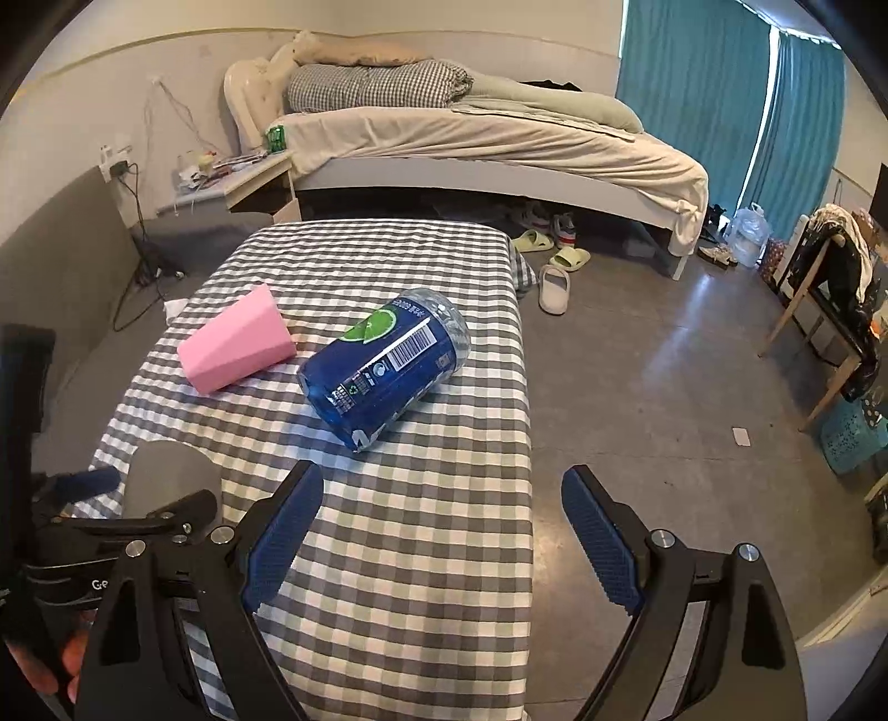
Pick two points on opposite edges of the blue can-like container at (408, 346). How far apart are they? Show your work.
Actual span: about 6.2 cm
Opposite edges: (355, 325), (418, 397)
Apparent span = sqrt((418 - 355)^2 + (397 - 325)^2) = 96 px
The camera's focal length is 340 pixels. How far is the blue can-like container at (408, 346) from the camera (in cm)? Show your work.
Distance from the camera = focal length * actual span / apparent span = 340 * 6.2 / 96 = 22.0 cm
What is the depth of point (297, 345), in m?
0.292
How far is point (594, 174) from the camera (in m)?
1.103
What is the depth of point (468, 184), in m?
1.234
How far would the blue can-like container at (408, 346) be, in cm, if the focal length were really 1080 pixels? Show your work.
Distance from the camera = focal length * actual span / apparent span = 1080 * 6.2 / 96 = 69.8 cm
